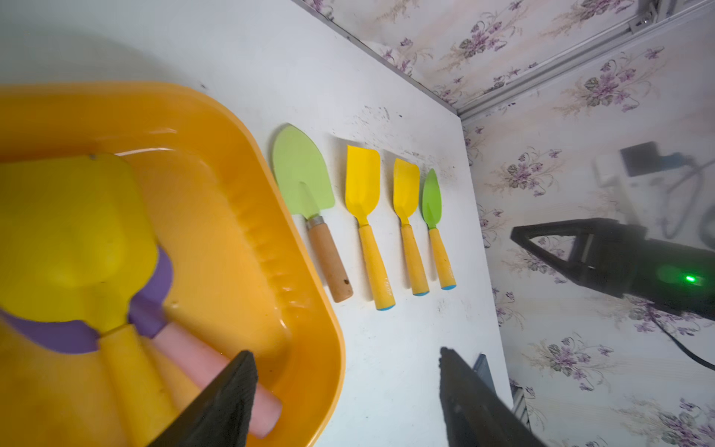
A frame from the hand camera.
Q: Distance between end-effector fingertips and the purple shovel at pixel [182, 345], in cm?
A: 14.8
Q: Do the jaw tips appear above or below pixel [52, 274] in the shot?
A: Below.
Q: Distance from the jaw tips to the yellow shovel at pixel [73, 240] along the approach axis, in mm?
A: 65
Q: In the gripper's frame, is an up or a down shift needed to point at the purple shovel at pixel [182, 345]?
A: down
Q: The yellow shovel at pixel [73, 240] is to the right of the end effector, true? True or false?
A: False.
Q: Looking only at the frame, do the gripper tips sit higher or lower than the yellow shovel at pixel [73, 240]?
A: Lower.
